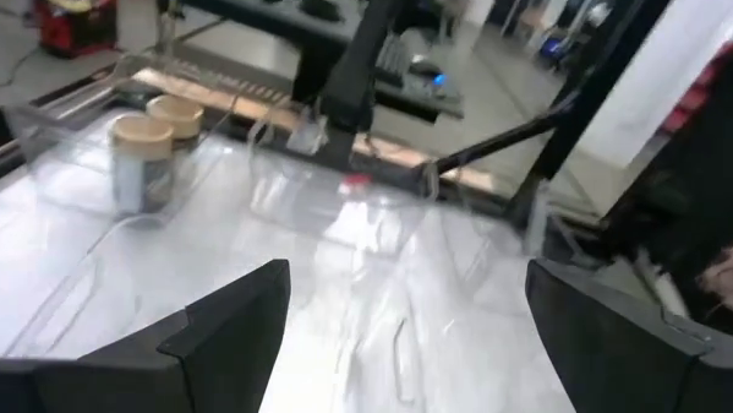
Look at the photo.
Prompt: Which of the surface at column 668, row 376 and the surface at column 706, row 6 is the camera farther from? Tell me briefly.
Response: The surface at column 706, row 6 sits farther back.

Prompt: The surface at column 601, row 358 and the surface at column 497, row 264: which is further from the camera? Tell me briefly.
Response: The surface at column 497, row 264, it's more distant.

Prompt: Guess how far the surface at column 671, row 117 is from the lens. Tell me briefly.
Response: Maybe 364.6 cm.

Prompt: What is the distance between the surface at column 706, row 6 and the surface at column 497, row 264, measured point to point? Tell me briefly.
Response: Roughly 395.2 cm in a straight line.

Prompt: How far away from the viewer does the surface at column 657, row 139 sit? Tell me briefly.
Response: About 389.2 cm.

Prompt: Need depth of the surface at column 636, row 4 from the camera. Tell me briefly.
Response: I'd say 54.0 cm.

